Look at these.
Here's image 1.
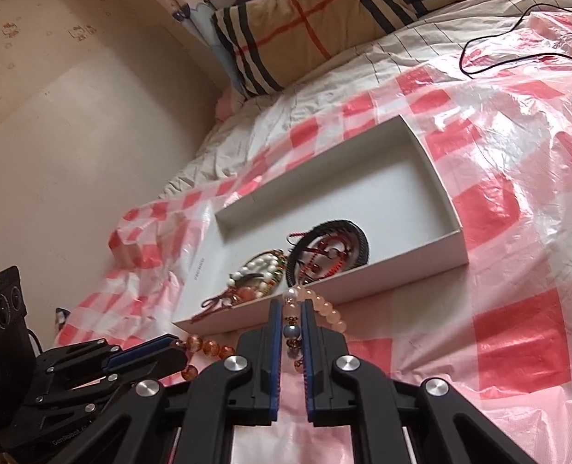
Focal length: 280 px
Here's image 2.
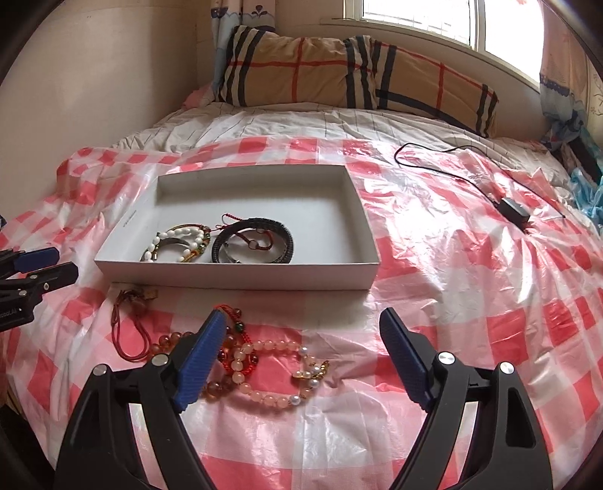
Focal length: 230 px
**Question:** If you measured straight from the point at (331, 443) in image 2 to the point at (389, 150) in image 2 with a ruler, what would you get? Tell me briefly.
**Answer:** Best guess: 517 mm.

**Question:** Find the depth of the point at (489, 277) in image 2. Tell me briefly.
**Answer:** The depth is 180 mm.

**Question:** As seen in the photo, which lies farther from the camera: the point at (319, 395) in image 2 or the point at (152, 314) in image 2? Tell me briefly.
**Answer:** That would be the point at (152, 314) in image 2.

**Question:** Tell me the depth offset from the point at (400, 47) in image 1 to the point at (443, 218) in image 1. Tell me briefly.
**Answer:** Roughly -339 mm.

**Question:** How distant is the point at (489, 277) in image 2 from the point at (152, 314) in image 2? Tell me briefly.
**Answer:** That's roughly 330 mm.

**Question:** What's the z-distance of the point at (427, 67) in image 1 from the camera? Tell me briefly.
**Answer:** About 387 mm.

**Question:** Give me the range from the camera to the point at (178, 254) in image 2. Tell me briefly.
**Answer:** Roughly 226 mm from the viewpoint.

